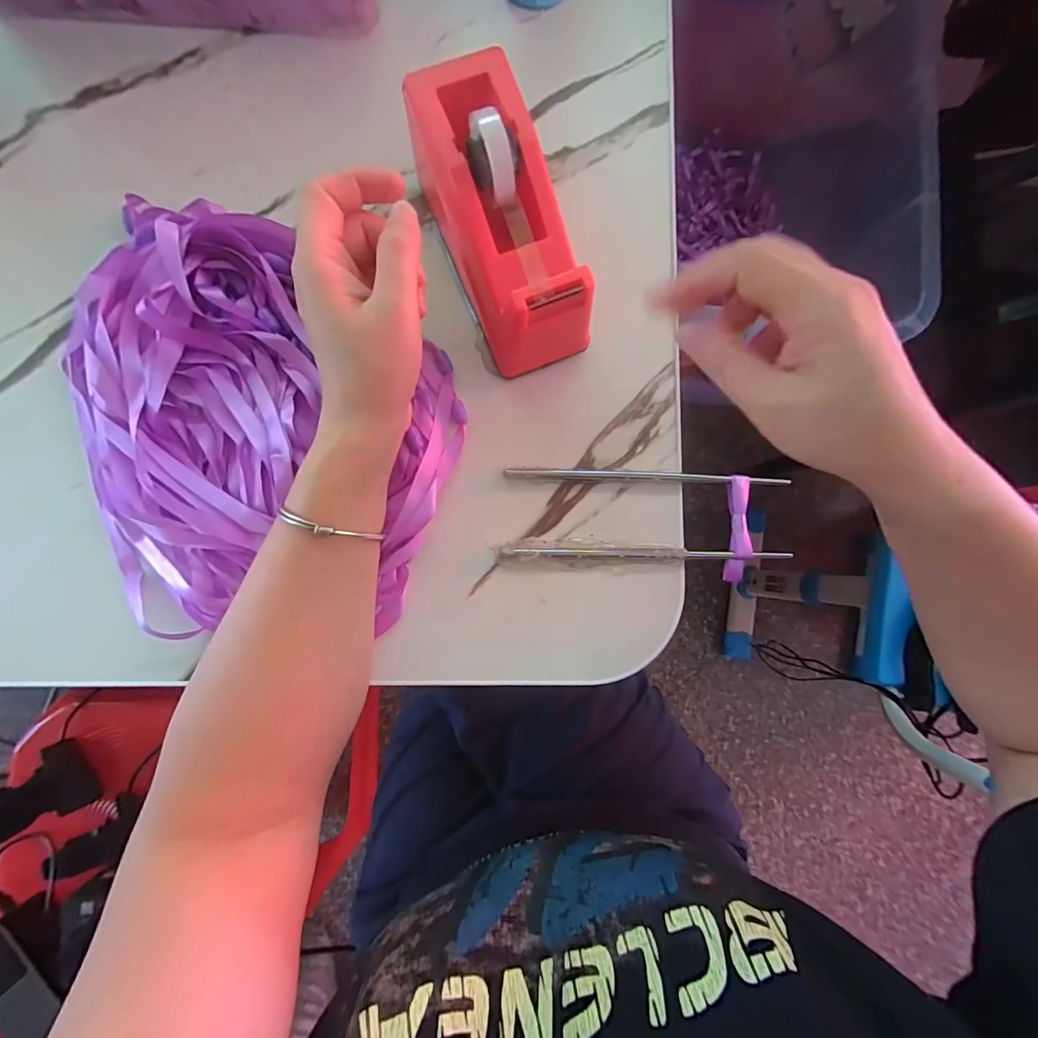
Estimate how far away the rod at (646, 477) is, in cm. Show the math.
Edge pixels: (501, 472), (789, 479)
Real size: about 18.5 cm
Size in the image = sqrt((789 - 501)^2 + (479 - 472)^2) = 288 px
Focal length: about 450 px
Distance from the camera = focal length * real size / size in the image = 450 * 18.5 / 288 = 28.9 cm
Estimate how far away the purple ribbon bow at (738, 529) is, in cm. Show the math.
Edge pixels: (742, 475), (737, 583)
Real size: about 7.0 cm
Size in the image = sqrt((742 - 737)^2 + (583 - 475)^2) = 108 px
Distance from the camera = focal length * real size / size in the image = 450 * 7.0 / 108 = 29.2 cm
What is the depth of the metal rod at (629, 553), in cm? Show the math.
Edge pixels: (498, 551), (793, 557)
Real size: about 18.6 cm
Size in the image = sqrt((793 - 498)^2 + (557 - 551)^2) = 295 px
Distance from the camera = focal length * real size / size in the image = 450 * 18.6 / 295 = 28.4 cm
